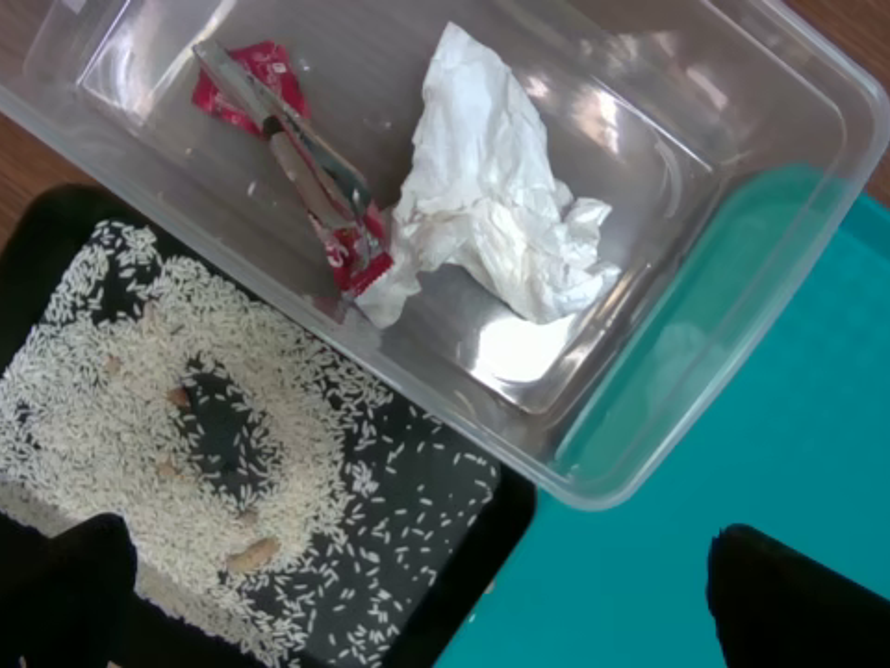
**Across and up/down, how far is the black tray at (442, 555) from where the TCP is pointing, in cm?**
right: 1.0 / down: 17.5

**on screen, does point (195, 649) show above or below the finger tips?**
below

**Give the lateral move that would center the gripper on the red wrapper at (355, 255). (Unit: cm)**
left: 3.2

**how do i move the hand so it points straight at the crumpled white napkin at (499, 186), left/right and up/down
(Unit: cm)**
right: 3.3 / up: 1.5

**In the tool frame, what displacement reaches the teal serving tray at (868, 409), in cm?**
right: 23.9 / down: 10.5 / forward: 20.1

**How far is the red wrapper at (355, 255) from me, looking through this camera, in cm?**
27.7

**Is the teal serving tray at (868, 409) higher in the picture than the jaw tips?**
yes

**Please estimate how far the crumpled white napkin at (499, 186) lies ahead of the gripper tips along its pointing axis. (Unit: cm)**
19.2

